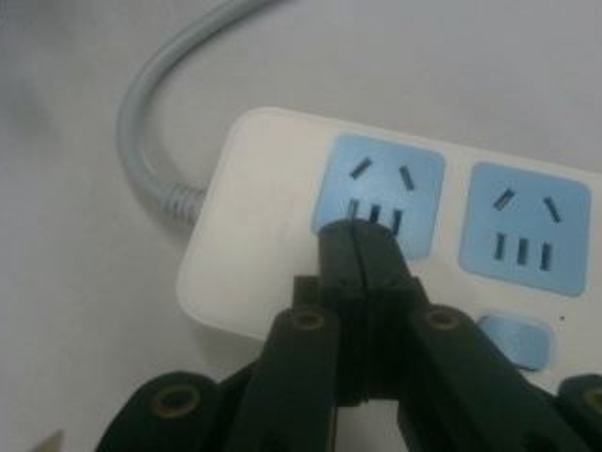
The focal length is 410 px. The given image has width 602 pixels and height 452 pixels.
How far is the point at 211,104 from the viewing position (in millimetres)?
165

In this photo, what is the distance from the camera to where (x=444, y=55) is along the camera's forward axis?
165 millimetres

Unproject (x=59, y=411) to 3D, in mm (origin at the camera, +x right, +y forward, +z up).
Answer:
(-78, 134, -60)

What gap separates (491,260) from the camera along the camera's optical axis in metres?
0.110

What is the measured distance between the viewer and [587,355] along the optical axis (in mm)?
101

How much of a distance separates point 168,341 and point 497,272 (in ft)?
0.346

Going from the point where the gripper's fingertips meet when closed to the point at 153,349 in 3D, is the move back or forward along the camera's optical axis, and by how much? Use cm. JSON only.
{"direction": "forward", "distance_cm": 2.6}

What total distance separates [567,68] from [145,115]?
0.170 m

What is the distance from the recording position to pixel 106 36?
0.589ft

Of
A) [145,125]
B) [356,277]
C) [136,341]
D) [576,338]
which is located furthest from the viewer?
[145,125]

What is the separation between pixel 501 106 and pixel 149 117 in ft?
0.456

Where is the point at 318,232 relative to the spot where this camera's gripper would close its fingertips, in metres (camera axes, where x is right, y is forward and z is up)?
(-0.008, 0.002, 0.005)

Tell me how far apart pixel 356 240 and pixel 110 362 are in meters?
0.100

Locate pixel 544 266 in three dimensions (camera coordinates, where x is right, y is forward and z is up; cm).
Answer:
(6.6, 10.8, -1.1)

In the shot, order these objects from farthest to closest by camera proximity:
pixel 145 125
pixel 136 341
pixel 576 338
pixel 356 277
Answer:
pixel 145 125 > pixel 136 341 > pixel 576 338 > pixel 356 277

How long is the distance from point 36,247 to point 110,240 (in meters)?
0.027

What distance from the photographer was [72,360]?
139mm

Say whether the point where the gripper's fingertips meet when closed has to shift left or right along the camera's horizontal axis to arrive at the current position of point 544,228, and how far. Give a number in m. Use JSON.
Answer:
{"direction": "right", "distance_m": 0.055}

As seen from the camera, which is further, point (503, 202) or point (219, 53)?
point (219, 53)

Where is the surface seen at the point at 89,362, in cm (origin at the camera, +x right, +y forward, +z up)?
(-7.0, 13.8, -4.6)

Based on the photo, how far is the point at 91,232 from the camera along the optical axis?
0.153m

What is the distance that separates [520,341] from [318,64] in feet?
0.412

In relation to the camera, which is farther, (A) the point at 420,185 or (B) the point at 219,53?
(B) the point at 219,53

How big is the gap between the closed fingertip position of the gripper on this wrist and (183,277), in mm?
46

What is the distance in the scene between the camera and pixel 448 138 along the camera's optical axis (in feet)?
0.506

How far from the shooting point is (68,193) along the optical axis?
158mm

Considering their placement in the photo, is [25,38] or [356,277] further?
[25,38]
